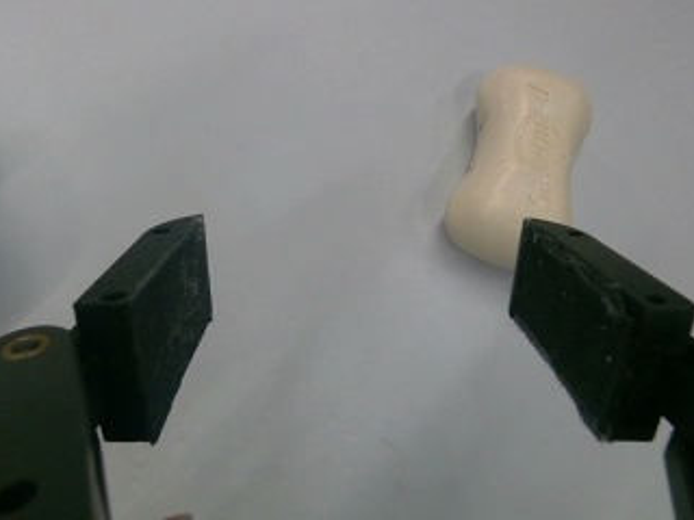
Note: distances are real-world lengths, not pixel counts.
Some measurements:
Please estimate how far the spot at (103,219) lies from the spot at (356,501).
14.8 cm

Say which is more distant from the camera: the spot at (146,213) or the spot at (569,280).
the spot at (146,213)

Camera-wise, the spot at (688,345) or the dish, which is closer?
I can't tell, because I don't see any dish.

